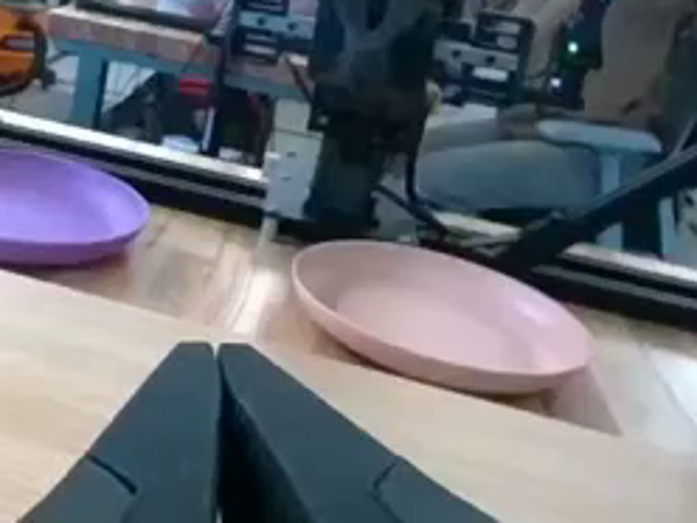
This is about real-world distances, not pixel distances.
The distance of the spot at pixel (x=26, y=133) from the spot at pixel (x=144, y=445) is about 78 centimeters.
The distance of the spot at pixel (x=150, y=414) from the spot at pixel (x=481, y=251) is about 72 centimeters.
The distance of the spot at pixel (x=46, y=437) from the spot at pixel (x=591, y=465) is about 25 centimeters.
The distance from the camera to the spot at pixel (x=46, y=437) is 34 centimeters.
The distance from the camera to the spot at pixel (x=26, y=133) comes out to 79 centimeters.
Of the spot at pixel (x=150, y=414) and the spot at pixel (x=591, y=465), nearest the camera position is the spot at pixel (x=150, y=414).
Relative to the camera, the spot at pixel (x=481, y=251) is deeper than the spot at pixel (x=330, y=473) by 71 centimeters.
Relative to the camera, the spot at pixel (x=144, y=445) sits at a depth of 8 centimeters.
